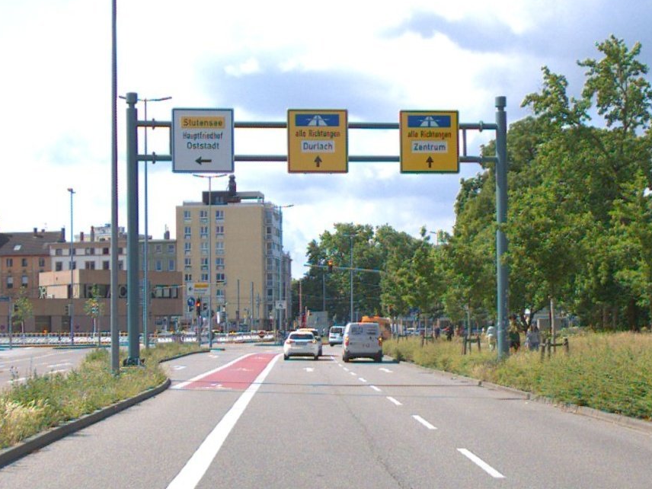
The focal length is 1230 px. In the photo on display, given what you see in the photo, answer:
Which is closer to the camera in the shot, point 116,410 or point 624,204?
point 116,410

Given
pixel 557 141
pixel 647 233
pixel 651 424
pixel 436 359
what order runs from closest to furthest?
pixel 651 424 < pixel 436 359 < pixel 647 233 < pixel 557 141

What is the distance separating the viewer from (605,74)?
65062 mm

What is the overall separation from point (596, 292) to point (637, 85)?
11488mm

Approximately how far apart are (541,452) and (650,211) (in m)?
37.4

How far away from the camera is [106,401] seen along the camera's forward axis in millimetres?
20498

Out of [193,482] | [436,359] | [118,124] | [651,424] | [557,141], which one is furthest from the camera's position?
[557,141]

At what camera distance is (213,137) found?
35242mm

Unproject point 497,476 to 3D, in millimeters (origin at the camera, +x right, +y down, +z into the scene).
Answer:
(1738, 2232, 12311)

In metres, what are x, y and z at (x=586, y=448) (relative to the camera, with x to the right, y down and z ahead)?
(3.26, 2.42, 15.24)

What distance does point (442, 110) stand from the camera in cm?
3624

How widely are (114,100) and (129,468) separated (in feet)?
61.0

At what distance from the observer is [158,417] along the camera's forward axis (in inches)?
769

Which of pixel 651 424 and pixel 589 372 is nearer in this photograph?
pixel 651 424

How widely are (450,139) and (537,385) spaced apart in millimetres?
12016

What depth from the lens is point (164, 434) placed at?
16534 mm

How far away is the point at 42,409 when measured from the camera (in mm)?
15645

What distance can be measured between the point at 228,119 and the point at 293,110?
188 cm

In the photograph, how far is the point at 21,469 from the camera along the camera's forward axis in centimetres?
1231

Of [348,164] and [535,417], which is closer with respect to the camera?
[535,417]

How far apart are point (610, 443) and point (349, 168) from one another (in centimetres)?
2024

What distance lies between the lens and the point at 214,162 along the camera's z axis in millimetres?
35204

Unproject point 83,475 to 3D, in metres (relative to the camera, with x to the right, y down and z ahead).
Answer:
(-2.36, 2.14, 11.88)
